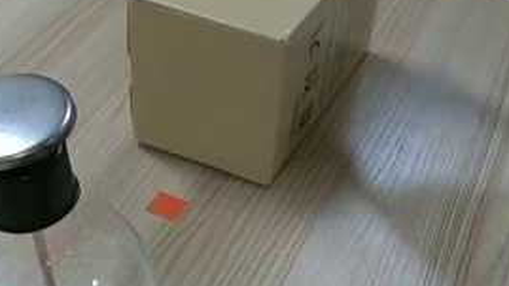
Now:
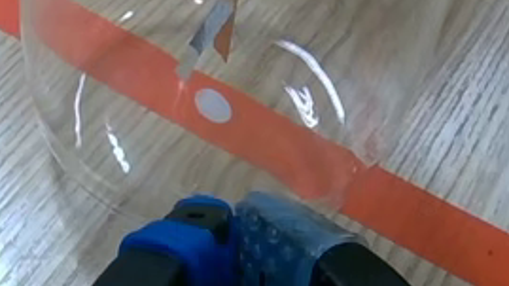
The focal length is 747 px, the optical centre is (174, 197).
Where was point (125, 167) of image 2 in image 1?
out of view
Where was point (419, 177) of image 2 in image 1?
out of view
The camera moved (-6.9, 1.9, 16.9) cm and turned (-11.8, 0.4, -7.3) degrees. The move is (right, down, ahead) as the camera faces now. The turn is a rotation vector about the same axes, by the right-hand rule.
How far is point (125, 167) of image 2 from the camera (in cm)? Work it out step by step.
Same point in image 1: out of view, so can't triangulate
Depth by eye ≈ 18.3 cm
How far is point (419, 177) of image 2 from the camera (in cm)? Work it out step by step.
Same point in image 1: out of view, so can't triangulate
Depth by eye ≈ 20.0 cm
